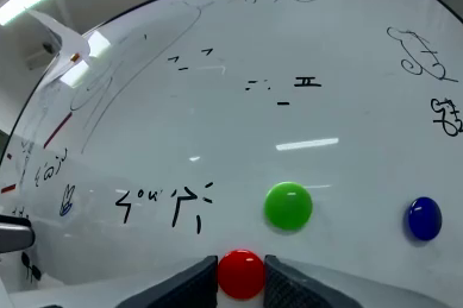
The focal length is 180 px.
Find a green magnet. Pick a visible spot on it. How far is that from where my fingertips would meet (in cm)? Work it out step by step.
Where the fingertips would meet: at (232, 250), depth ≈ 10.7 cm
Green magnet: at (288, 206), depth ≈ 10.6 cm
Forward = object depth − fingertip depth = 10.6 − 10.7 = -0.1 cm
Right of the fingertips ≈ 3.4 cm
Down from the fingertips ≈ -2.9 cm
Straight-line distance = √(forward² + right² + down²) = √((-0.1)² + 3.4² + (-2.9)²) = 4.5 cm
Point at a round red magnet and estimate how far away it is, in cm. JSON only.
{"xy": [243, 274], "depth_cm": 10.4}
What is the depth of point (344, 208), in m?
0.105
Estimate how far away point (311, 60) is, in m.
0.156
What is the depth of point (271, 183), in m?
0.120
